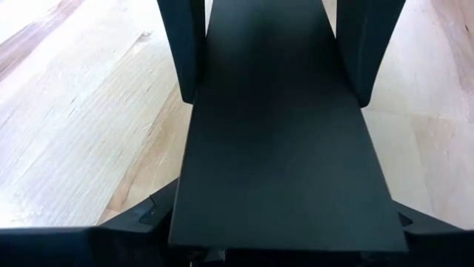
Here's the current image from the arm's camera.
- How far is the fingertip position from the flat black lid at 281,149?
- Approximately 43 mm.
